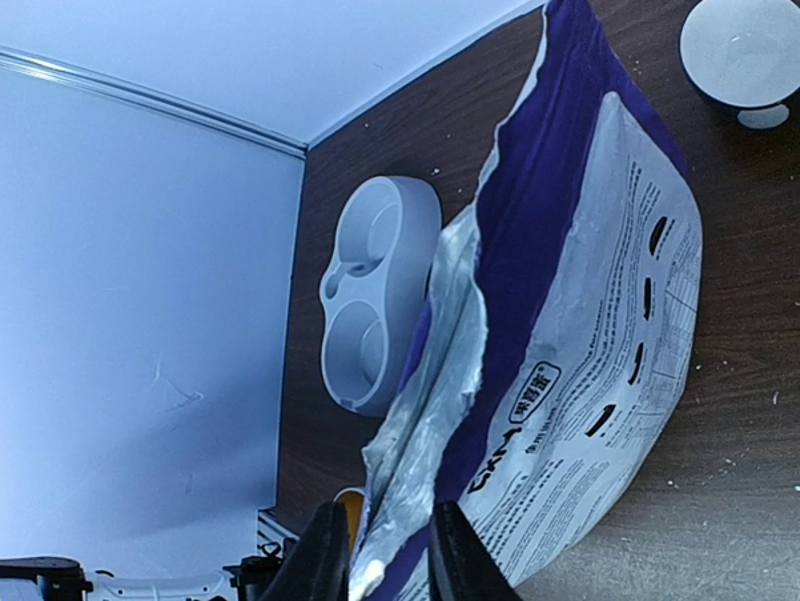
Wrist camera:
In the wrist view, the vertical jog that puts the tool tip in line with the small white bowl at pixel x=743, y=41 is 16.2 cm up.
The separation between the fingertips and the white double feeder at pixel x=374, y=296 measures 42.9 cm.
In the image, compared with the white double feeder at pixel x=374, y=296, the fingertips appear lower.
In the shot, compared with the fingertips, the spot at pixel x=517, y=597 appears lower.
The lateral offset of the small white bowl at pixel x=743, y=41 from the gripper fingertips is 28.7 cm to the right.
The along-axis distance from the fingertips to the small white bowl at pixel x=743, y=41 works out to 23.7 cm.
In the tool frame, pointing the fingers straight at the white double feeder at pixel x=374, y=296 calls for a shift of 1.0 cm to the left and 14.1 cm down.
